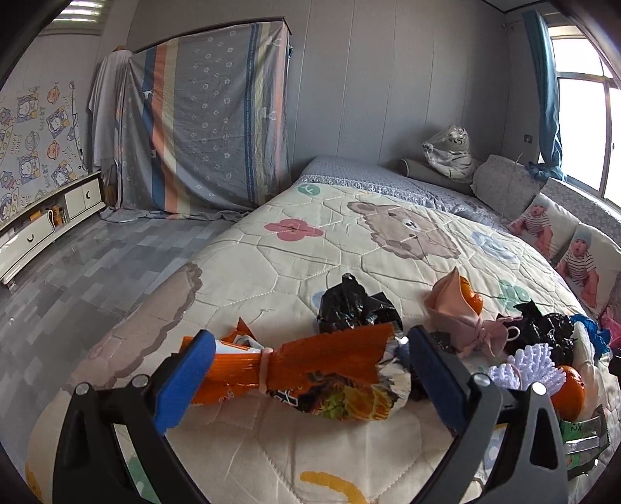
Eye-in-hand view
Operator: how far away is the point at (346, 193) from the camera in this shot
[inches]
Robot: roughly 21.4 in
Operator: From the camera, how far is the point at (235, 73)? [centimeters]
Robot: roughly 124.9 cm
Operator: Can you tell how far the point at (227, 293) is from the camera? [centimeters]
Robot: roughly 22.3 cm
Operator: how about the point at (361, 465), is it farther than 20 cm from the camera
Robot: no
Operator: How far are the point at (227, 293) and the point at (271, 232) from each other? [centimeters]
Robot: roughly 13.6 cm
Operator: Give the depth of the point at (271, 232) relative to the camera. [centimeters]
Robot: roughly 33.4 cm
